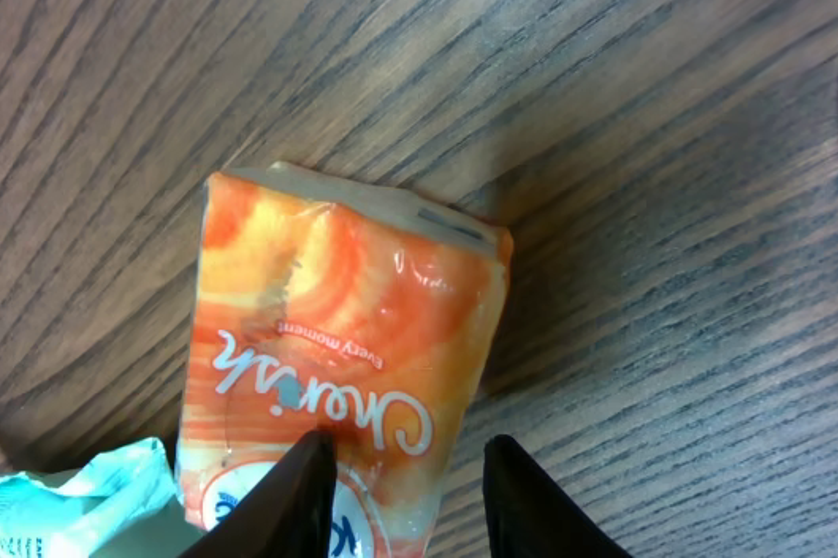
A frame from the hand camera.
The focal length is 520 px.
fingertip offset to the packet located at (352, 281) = left by 0.9 cm / up by 3.6 cm / forward by 0.0 cm
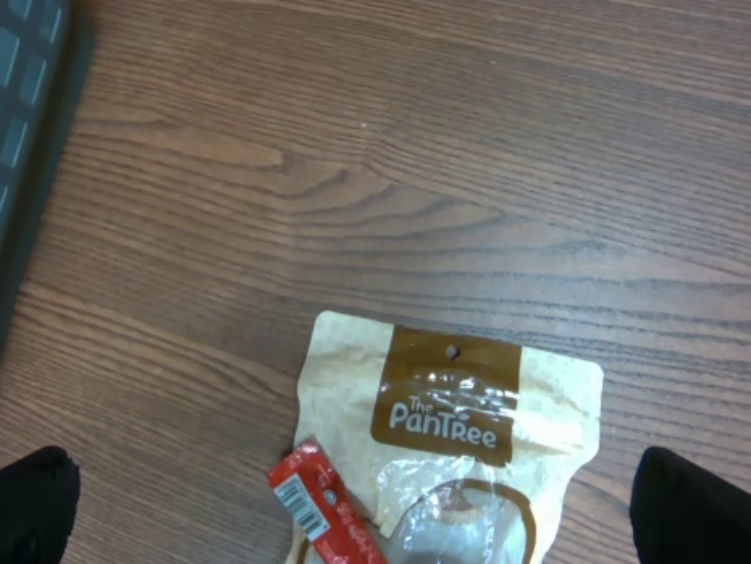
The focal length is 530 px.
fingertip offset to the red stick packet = left by 2.1 cm / down by 14.1 cm / forward by 13.4 cm
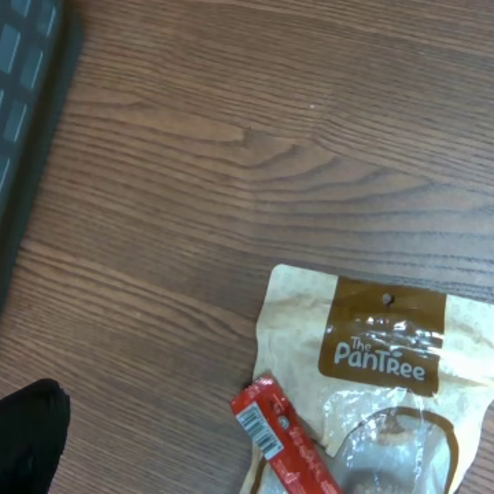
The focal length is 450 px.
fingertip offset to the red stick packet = left by 2.1 cm / down by 14.1 cm / forward by 13.5 cm
